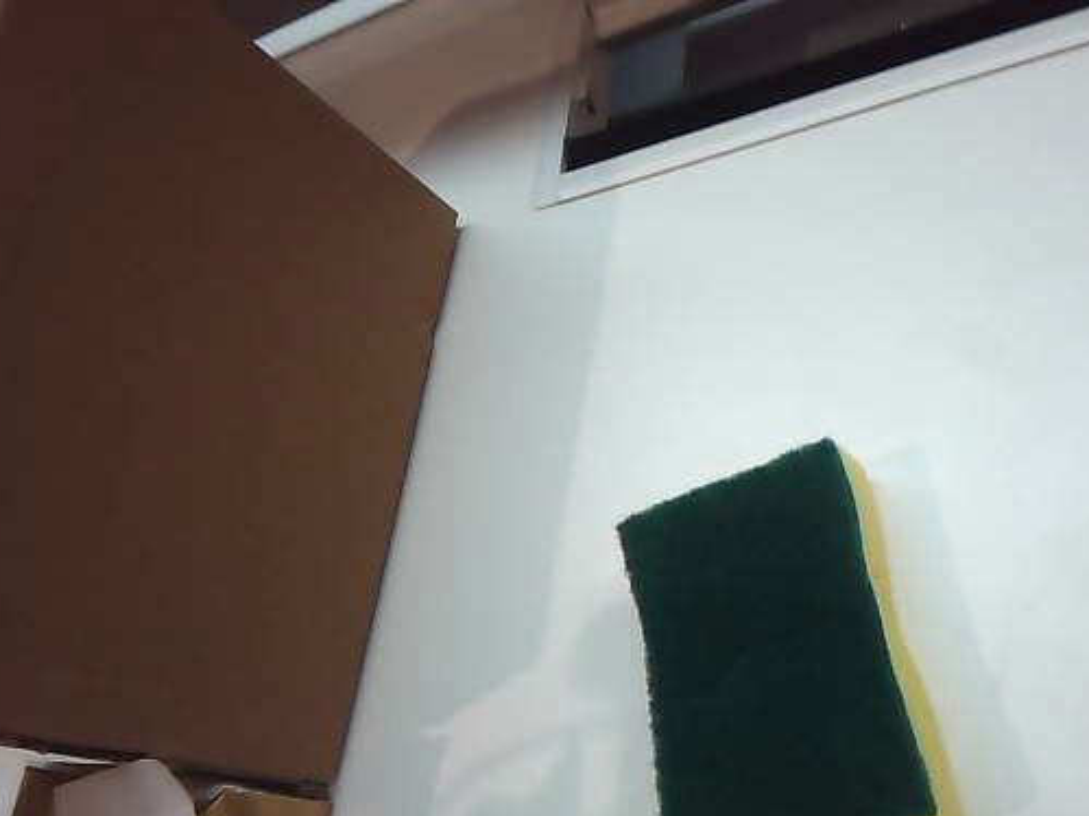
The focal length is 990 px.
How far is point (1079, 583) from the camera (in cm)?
25.2
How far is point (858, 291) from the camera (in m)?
0.316
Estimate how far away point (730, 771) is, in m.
0.249
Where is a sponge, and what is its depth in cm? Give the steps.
Position in the image: (802, 762)
Endpoints: (652, 702), (898, 634)
Size in pixels = sqrt((898 - 652)^2 + (702 - 634)^2) = 255 px
Physical size: about 6.8 cm
Distance = focal length * physical size / size in pixels = 990 * 6.8 / 255 = 26.4 cm
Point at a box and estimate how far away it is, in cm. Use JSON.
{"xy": [206, 273], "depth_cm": 31.5}
